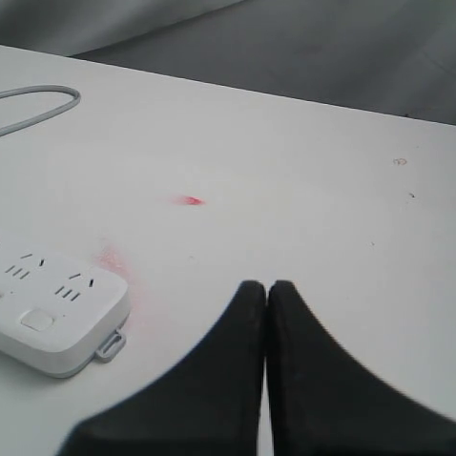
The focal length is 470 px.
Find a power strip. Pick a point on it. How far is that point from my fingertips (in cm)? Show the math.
Where the fingertips would meet: pixel (266, 340), depth ≈ 12.0 cm
Power strip: pixel (52, 310), depth ≈ 27.5 cm
Forward = object depth - fingertip depth = 27.5 - 12.0 = 15.5 cm
Right of the fingertips ≈ -12.2 cm
Down from the fingertips ≈ 2.6 cm
Straight-line distance = √(forward² + right² + down²) = √(15.5² + (-12.2)² + 2.6²) = 19.9 cm
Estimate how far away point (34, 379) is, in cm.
26.7
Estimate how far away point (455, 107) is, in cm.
93.5
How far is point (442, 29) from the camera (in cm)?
86.6
